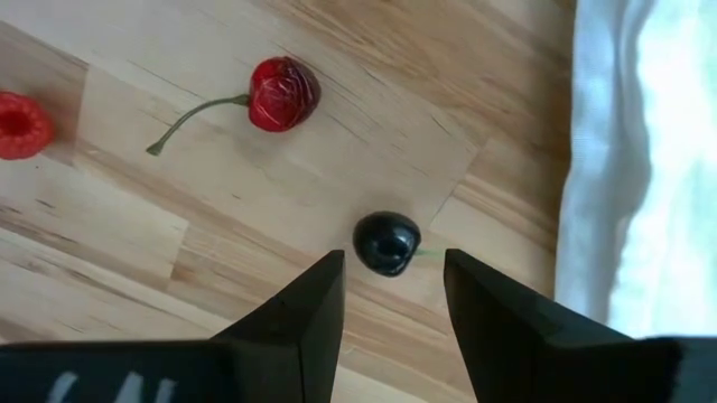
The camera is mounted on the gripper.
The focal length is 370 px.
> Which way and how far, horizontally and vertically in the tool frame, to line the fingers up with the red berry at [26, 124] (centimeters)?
left by 12.6 cm, up by 3.7 cm
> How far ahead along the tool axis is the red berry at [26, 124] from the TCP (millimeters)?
28 mm
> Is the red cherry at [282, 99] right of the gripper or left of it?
left
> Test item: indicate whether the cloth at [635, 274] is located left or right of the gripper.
right
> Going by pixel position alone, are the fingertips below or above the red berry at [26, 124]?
below
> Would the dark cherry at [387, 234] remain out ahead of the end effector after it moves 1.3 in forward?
nope
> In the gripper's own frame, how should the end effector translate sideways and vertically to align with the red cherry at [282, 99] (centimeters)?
left by 3.7 cm, up by 4.6 cm
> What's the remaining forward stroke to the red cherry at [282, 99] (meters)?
0.022 m
